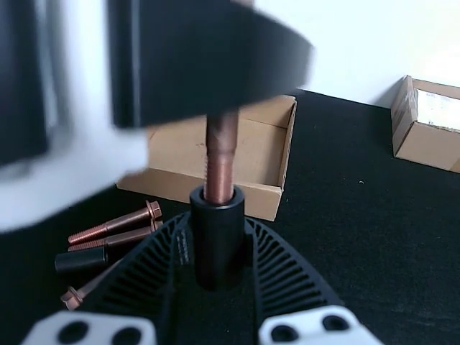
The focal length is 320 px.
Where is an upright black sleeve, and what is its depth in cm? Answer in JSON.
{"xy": [218, 241], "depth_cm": 11.6}
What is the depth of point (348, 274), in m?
0.27
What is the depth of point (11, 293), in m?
0.23
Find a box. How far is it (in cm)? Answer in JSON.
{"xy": [248, 154], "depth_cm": 36.0}
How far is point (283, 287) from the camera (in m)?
0.09
